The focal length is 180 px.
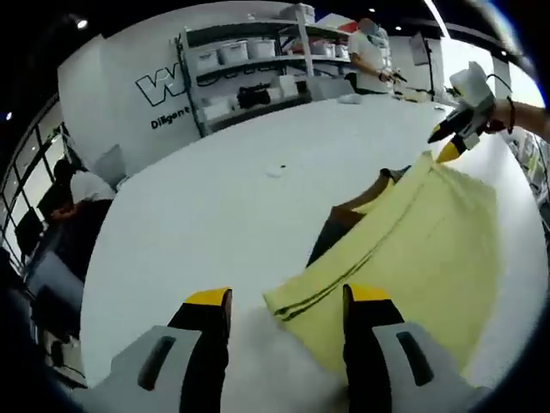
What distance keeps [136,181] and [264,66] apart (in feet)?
8.513

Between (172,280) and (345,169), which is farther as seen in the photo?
(345,169)

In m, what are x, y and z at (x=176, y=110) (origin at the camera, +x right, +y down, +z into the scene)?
(-1.302, -1.216, 1.817)

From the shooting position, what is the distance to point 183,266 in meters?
0.193

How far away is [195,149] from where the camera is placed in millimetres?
627

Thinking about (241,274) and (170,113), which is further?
(170,113)

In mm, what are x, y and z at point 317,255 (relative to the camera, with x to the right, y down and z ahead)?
(37, 47, 169)

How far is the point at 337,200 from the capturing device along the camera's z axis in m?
0.233

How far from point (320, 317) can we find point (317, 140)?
392 mm

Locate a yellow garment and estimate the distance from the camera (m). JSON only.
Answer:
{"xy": [413, 249], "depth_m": 0.141}

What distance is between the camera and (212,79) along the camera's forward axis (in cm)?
188.1

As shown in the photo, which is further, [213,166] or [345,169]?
[213,166]

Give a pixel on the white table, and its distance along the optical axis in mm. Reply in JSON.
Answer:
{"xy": [216, 215], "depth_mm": 260}

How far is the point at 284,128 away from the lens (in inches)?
22.17

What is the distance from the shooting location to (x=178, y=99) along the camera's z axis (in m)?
1.761

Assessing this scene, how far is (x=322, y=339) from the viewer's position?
0.341 feet

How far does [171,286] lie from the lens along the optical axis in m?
0.172

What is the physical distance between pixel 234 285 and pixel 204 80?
101.46 inches

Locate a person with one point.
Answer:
[369, 46]

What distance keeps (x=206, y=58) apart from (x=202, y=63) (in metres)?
0.075
